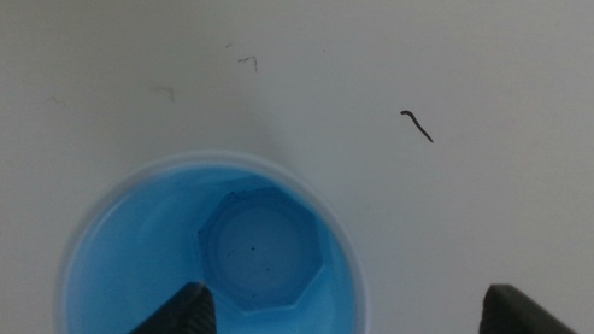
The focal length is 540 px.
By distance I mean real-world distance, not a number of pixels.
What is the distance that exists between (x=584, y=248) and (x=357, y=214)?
3.35 inches

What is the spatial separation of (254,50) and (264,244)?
7.5 cm

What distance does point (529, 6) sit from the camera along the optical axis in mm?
202

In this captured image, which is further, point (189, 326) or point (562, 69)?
point (562, 69)

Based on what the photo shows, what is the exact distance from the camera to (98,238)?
0.157 meters

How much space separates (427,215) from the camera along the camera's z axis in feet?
0.672

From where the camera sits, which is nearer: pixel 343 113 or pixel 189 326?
pixel 189 326

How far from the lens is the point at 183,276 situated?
20.1 cm

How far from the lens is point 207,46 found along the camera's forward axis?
21.4cm

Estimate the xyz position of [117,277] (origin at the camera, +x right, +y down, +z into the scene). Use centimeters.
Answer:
(-5.4, 3.3, 16.5)

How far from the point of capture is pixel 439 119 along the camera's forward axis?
20.5cm

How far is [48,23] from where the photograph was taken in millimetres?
220

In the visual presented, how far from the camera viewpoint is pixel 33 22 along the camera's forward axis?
0.221 metres

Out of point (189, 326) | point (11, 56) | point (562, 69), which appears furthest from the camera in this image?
point (11, 56)

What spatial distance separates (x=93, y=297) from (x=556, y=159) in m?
0.164

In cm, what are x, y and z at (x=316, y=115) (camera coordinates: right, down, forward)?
(0.7, -2.0, 20.9)

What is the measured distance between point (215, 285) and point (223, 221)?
0.97 inches

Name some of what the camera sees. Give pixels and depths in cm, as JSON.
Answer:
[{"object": "cup", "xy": [254, 244], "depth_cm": 21.1}]
